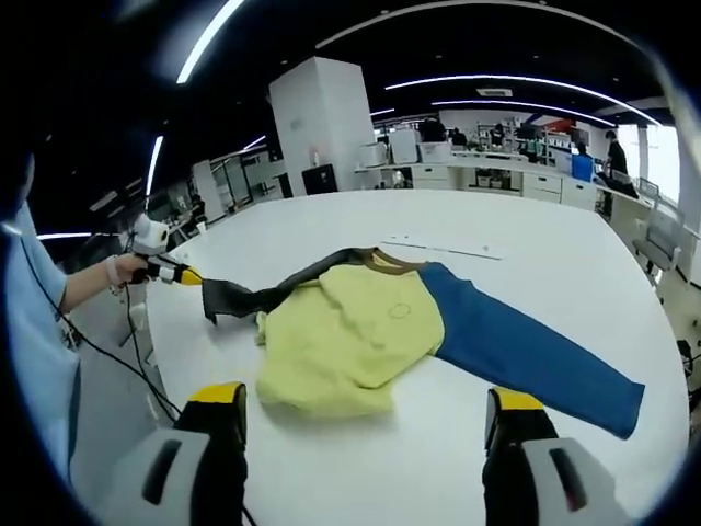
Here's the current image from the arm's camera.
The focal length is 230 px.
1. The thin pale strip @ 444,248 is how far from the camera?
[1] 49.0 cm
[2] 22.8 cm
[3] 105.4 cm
1
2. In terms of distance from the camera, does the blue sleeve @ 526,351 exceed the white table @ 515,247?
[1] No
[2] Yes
1
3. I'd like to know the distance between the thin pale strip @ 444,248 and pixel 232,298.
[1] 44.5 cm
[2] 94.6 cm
1
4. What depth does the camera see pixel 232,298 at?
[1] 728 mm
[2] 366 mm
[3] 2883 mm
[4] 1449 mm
2
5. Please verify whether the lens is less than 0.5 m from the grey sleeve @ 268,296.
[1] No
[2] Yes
2
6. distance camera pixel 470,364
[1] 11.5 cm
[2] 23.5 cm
2
